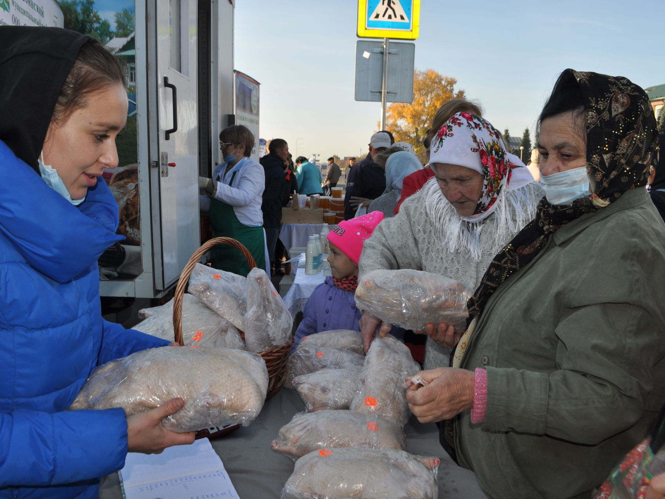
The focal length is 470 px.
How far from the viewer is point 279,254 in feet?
29.2

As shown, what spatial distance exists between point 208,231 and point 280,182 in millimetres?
1383

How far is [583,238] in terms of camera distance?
1302mm

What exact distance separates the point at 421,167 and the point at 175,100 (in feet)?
8.79

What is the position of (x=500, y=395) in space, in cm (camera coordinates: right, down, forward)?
(44, 38, 122)

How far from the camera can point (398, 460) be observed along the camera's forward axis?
56.2 inches

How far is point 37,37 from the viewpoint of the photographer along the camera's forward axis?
3.19 ft

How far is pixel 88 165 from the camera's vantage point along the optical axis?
3.66 ft

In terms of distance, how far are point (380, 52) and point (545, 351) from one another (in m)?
6.70

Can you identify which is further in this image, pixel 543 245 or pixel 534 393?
pixel 543 245

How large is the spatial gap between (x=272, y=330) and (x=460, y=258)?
0.91 m

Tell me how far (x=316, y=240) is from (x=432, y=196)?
7.23ft

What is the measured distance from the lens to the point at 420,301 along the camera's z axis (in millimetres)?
1784

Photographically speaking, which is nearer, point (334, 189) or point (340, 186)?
point (334, 189)

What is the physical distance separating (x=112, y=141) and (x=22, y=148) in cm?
22

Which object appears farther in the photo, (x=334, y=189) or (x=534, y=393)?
(x=334, y=189)

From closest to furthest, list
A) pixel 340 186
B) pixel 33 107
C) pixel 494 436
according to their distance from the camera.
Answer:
pixel 33 107 < pixel 494 436 < pixel 340 186

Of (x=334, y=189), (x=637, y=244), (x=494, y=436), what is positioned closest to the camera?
(x=637, y=244)

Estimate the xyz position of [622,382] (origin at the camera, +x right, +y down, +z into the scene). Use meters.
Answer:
(0.70, 0.32, 1.14)

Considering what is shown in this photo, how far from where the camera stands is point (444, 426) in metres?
1.70

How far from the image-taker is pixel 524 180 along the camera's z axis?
86.3 inches

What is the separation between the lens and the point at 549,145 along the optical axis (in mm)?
1445

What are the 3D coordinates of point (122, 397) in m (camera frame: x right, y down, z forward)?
(-0.57, 0.40, 1.25)
